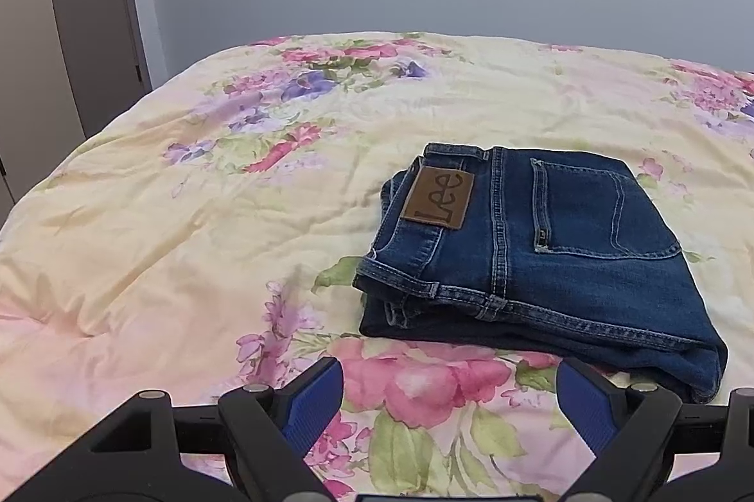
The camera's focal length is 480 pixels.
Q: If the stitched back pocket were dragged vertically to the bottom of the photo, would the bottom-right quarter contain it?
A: yes
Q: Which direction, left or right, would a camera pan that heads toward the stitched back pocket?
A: right
